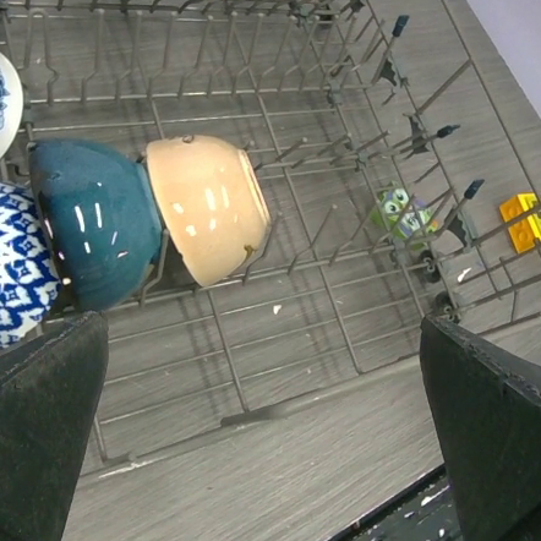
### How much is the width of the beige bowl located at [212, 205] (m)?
Best guess: 0.071 metres.

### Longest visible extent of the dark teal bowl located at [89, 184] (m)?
That's around 0.105 metres.

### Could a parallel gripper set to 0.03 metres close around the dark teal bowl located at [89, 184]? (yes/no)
no

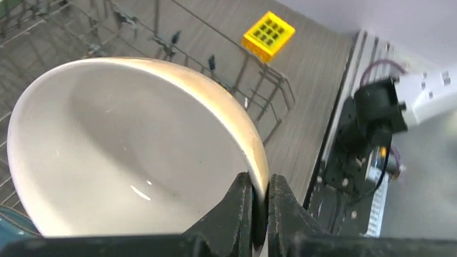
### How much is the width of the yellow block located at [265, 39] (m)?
Best guess: 0.069 metres.

